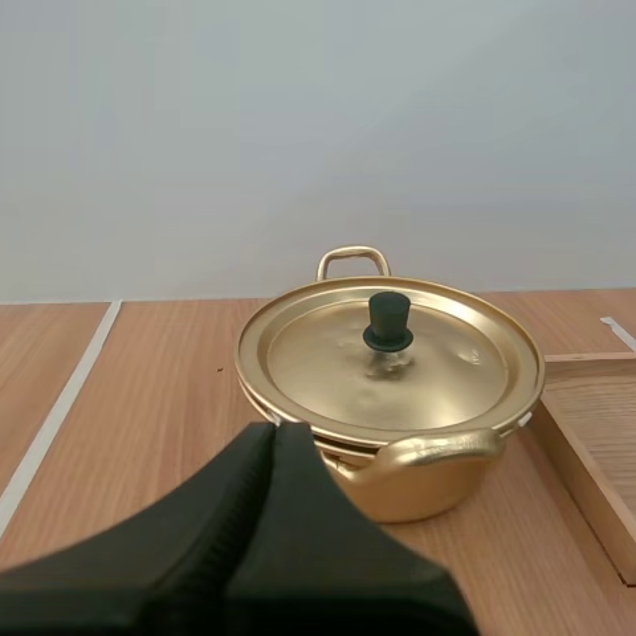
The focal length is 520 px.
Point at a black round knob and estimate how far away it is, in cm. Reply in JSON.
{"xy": [387, 334], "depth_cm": 27.8}
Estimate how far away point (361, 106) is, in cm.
41.4
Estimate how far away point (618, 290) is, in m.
0.519
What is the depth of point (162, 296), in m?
0.486
